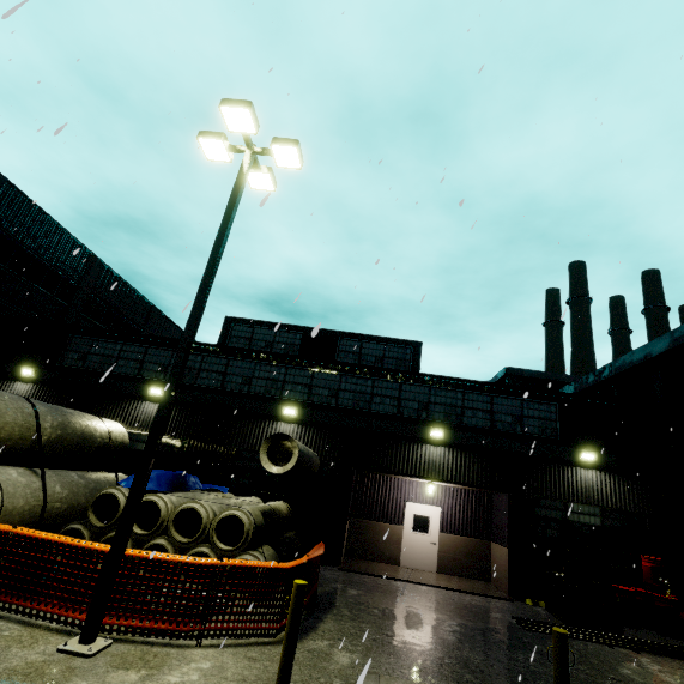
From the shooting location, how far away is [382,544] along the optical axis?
16.1m

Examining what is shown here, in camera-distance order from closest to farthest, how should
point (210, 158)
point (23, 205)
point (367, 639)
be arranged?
point (367, 639)
point (210, 158)
point (23, 205)

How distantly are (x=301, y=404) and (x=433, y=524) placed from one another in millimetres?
7585

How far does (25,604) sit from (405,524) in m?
13.1

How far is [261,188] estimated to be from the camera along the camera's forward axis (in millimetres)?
10351

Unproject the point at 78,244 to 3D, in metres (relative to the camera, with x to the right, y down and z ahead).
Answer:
(-17.63, -6.48, 26.49)

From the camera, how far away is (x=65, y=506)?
10586mm

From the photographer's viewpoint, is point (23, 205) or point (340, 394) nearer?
point (340, 394)

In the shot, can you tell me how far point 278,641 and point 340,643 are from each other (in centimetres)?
122

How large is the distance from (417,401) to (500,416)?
3.47 meters

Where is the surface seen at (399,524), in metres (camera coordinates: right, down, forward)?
(2.50, 7.79, 16.32)

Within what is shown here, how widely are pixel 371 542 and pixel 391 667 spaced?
9.83 metres

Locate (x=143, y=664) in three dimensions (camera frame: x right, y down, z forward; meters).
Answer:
(-2.85, 4.66, 5.70)

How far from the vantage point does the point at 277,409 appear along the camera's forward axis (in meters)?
16.4

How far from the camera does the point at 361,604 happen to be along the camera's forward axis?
10128 mm

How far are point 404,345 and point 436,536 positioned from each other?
9046 mm

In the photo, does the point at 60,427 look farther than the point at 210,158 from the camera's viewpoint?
Yes

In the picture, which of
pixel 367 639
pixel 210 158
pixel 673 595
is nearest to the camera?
pixel 367 639

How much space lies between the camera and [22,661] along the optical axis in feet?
17.5

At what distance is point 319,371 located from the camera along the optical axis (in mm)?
17037

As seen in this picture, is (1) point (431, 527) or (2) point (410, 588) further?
(1) point (431, 527)

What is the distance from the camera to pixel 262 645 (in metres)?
6.89

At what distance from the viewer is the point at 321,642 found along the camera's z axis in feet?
24.1
